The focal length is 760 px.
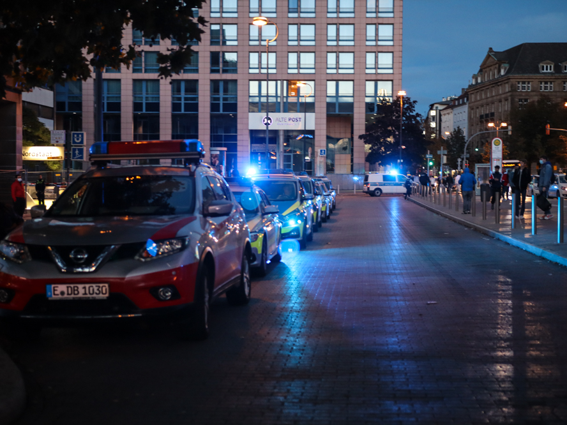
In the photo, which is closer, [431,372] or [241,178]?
[431,372]

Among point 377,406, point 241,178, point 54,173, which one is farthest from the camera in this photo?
point 54,173

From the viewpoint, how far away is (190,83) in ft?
229

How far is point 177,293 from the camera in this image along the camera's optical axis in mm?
6629

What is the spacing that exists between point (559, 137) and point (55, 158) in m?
57.7

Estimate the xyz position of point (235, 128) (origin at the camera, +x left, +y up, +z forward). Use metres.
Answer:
(4.49, 7.82, 70.68)

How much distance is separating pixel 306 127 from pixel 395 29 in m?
12.4

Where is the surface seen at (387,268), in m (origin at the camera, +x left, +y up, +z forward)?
(-1.84, -0.98, 13.39)

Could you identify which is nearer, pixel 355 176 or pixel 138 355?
pixel 138 355

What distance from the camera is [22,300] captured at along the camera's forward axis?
6.49m

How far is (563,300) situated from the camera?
378 inches

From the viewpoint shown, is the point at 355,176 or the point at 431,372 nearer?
the point at 431,372

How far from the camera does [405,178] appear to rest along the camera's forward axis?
65.5 meters

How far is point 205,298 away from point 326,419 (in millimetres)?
2593

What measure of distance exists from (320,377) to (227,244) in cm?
275

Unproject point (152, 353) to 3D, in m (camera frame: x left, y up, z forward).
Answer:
(1.15, -1.24, 6.64)

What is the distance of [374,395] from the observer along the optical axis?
530 centimetres

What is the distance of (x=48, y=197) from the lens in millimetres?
36084

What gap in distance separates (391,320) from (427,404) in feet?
10.7

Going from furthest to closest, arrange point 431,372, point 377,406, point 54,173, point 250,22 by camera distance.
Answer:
1. point 250,22
2. point 54,173
3. point 431,372
4. point 377,406

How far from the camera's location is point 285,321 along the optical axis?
26.9 ft

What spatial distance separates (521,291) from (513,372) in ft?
15.5

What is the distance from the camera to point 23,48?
29.0 ft
